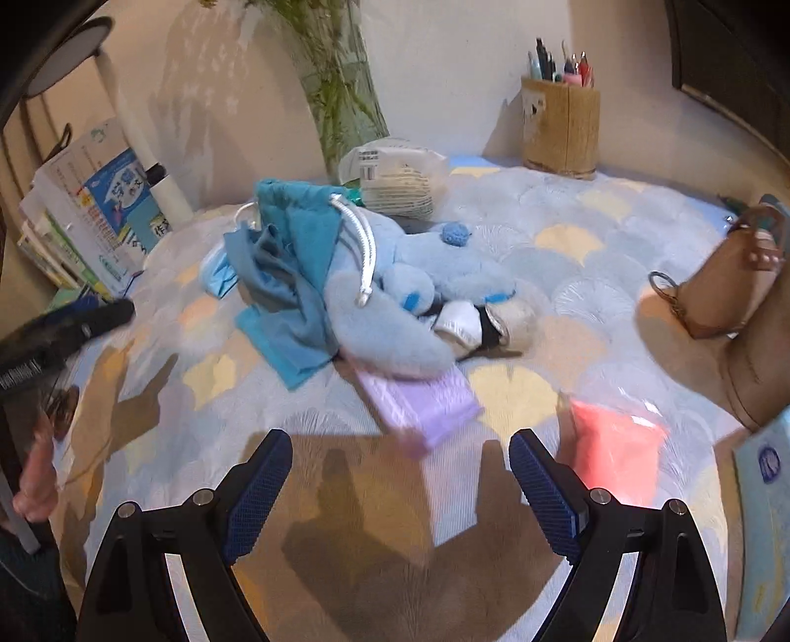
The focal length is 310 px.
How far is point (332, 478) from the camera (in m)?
0.135
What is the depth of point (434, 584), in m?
0.099
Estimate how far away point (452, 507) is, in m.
0.118
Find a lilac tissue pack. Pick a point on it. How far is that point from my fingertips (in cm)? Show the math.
Where the fingertips would meet: pixel (400, 434), depth ≈ 12.9 cm
Lilac tissue pack: pixel (420, 411), depth ≈ 12.7 cm
Forward = object depth - fingertip depth = 12.7 - 12.9 = -0.2 cm
Right of the fingertips ≈ 0.8 cm
Down from the fingertips ≈ -1.1 cm
Straight-line distance = √(forward² + right² + down²) = √((-0.2)² + 0.8² + (-1.1)²) = 1.4 cm
